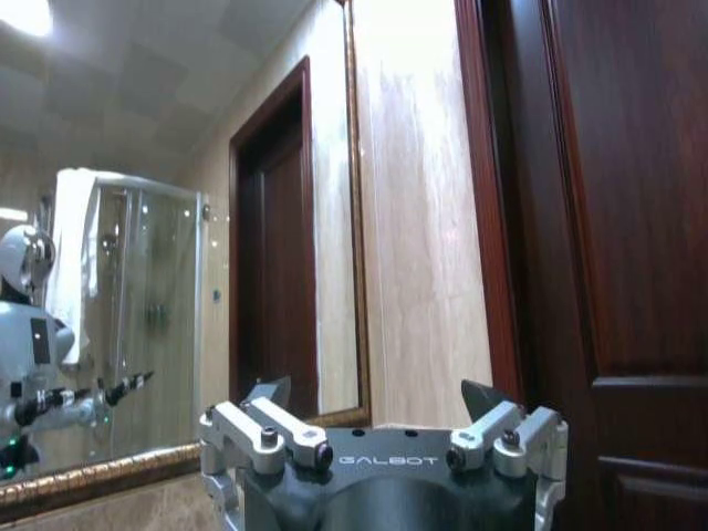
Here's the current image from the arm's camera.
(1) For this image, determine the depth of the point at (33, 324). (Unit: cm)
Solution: Close to 111.5cm.
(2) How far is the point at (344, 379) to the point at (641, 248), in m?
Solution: Straight line: 0.784m.
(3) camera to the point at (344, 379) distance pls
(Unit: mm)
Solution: The point at (344, 379) sits about 1113mm away.
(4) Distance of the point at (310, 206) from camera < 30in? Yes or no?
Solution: No.
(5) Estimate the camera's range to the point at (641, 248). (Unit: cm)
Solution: It's about 73.1cm away.
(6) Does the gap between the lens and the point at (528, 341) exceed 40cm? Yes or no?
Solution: Yes.
